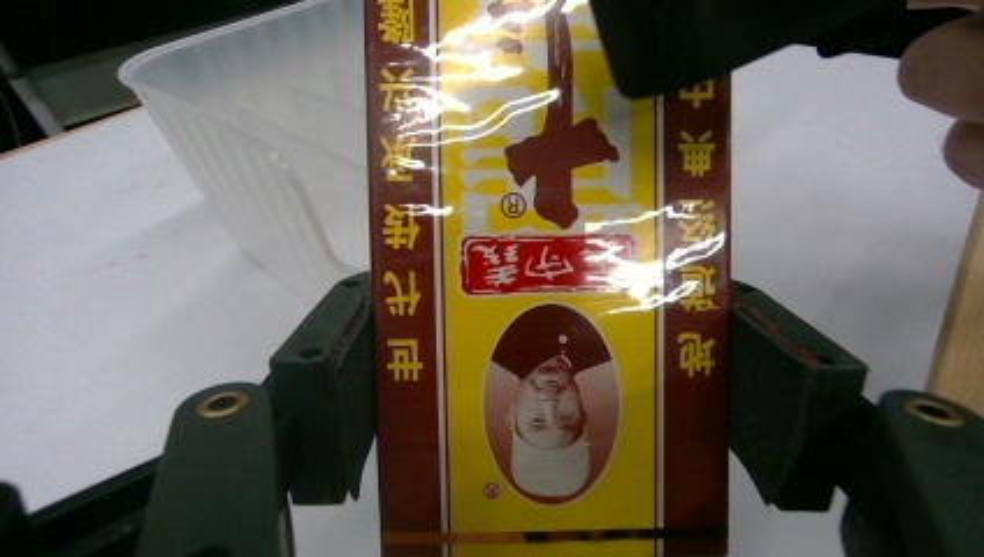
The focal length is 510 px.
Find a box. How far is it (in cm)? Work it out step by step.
Pixel: (551, 200)
Edge pixels: (375, 279), (728, 275)
Apparent span = sqrt((728 - 375)^2 + (279 - 275)^2) = 353 px
Physical span: about 5.3 cm
Depth = focal length * physical span / apparent span = 510 * 5.3 / 353 = 7.7 cm
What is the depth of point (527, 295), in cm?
7.5
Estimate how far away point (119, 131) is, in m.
0.361
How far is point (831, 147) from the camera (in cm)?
30.7
